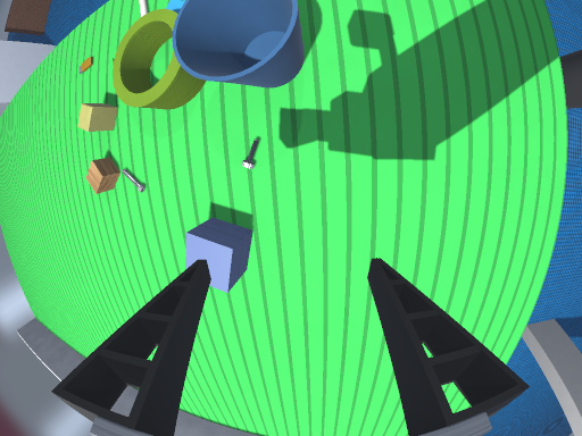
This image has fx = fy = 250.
What's the z-distance of the bolt at (250, 157) from the camera? -> 0.227 metres
Less than 0.13 metres from the camera: is that where the plug at (85, 65) is? -> No
Depth estimate for the block at (219, 251), please. -> 0.215 metres
Find the difference in distance from the camera, the cube at (102, 175) versus the cup at (240, 41). -> 0.065 metres
Tell me whether the spot at (547, 261) is closer to the camera than the spot at (199, 28). -> No
